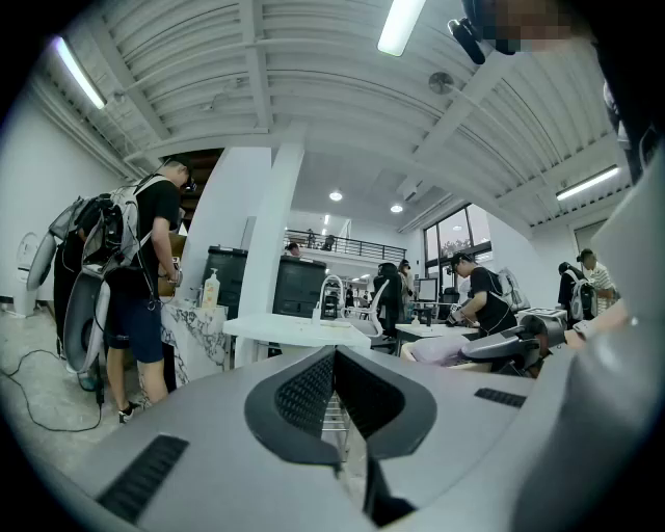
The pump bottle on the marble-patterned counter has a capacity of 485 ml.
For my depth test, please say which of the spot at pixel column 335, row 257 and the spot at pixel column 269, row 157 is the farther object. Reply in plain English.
Between the spot at pixel column 335, row 257 and the spot at pixel column 269, row 157, the object deeper in the scene is the spot at pixel column 335, row 257.

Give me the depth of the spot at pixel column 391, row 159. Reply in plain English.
The range from the camera to the spot at pixel column 391, row 159 is 1.68 m.

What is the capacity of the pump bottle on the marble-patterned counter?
The pump bottle has a capacity of 485 ml.

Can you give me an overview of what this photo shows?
This is a wide fisheye view of a bright indoor workspace with white walls and a white beamed ceiling. Several people, some of them wearing backpack-like gear, are standing or working around tables and counters. A gripper with dark jaws fills the bottom of the view.

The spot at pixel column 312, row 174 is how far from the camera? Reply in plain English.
In this image, the depth of the spot at pixel column 312, row 174 is roughly 4.80 m.

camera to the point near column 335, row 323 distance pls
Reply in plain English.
The distance between the camera and the point near column 335, row 323 comes out to 1.09 m.

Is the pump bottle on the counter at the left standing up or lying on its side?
The pump bottle is standing upright.

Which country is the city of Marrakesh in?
Marrakesh is in Morocco.

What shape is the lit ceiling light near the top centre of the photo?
A long, narrow rectangle

